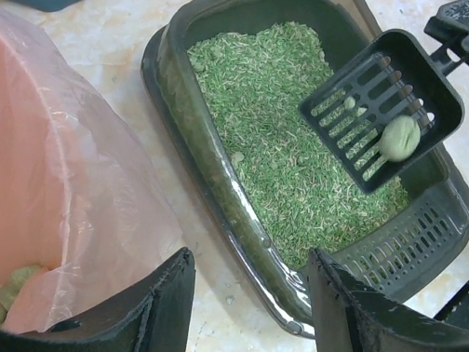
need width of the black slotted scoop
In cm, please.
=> 12.6 centimeters.
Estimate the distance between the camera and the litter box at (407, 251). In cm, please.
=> 35.3 centimeters.
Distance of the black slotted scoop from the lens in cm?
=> 30.9 centimeters.
